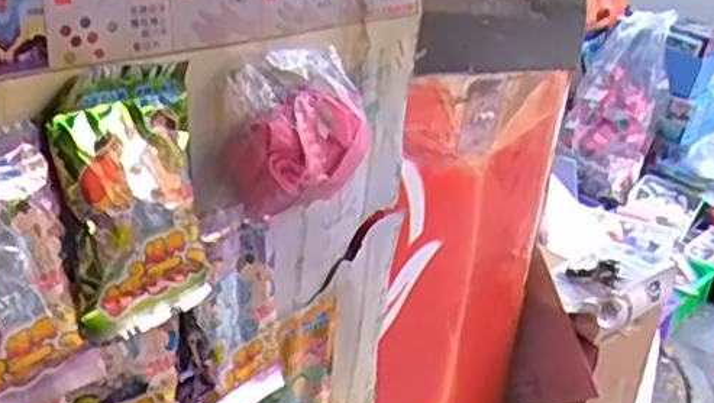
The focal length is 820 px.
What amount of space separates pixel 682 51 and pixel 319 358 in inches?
78.87

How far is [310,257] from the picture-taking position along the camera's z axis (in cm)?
47.3

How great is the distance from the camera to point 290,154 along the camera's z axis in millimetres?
384

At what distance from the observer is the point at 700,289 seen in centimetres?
188.8

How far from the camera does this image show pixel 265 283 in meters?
0.430

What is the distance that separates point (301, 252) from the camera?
0.465 meters

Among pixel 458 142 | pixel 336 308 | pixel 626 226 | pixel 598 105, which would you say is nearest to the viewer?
pixel 336 308

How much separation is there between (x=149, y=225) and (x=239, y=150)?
0.059 metres

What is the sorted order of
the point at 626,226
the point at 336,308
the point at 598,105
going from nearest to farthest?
the point at 336,308 < the point at 626,226 < the point at 598,105

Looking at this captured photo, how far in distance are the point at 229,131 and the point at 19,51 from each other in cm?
10.8

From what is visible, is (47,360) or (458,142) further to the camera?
(458,142)

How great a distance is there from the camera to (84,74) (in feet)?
1.069

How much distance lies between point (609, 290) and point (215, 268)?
0.524 metres

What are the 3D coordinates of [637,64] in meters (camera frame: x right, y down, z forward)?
(0.739, -0.360, 2.153)

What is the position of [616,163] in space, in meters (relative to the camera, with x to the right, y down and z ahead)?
(0.676, -0.100, 2.133)

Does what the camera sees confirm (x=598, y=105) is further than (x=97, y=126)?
Yes

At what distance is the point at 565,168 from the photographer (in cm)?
208.2

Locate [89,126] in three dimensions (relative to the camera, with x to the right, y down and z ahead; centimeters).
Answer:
(-10.6, -2.9, 32.6)

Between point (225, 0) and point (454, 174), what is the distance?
262 mm

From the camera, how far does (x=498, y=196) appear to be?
659mm

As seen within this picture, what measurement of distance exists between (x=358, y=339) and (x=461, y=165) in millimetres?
147

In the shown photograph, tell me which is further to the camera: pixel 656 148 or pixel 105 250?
pixel 656 148

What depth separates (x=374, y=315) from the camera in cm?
55.2
